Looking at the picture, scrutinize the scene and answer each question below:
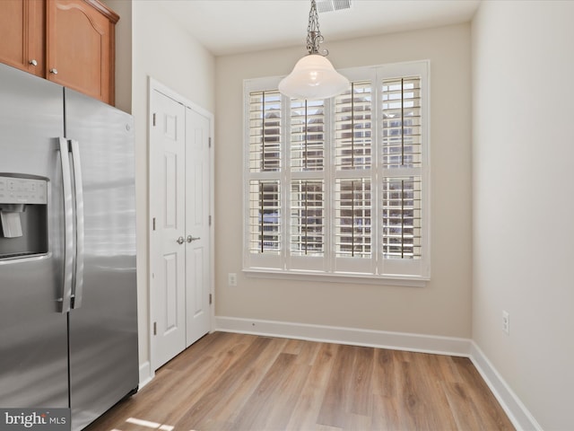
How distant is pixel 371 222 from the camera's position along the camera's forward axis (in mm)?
3094

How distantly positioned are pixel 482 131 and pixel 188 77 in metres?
2.44

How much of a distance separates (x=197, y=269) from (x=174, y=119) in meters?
1.33

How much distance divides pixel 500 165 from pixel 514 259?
620mm

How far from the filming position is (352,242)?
314 cm

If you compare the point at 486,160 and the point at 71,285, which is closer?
the point at 71,285

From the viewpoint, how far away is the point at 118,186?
205cm

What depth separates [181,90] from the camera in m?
2.94

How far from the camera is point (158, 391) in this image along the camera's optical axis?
2312 millimetres

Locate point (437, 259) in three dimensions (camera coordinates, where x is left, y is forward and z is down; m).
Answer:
(-1.29, 2.98, 0.37)

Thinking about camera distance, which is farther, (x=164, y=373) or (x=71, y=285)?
(x=164, y=373)

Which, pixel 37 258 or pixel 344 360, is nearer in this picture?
pixel 37 258

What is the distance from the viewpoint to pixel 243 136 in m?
3.44

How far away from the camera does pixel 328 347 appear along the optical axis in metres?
3.07

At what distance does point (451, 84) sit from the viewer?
9.64 feet

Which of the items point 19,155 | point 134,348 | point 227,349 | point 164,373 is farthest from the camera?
point 227,349

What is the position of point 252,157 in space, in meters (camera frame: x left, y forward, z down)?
(0.34, 3.43, -0.57)

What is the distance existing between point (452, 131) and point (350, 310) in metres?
1.79

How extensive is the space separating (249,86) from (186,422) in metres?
2.86

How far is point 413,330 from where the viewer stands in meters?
3.04

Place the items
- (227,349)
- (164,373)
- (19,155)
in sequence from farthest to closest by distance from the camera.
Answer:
(227,349) > (164,373) > (19,155)

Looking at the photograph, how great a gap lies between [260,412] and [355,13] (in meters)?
2.95

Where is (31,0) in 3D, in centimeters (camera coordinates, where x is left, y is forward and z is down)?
(129, 175, -108)
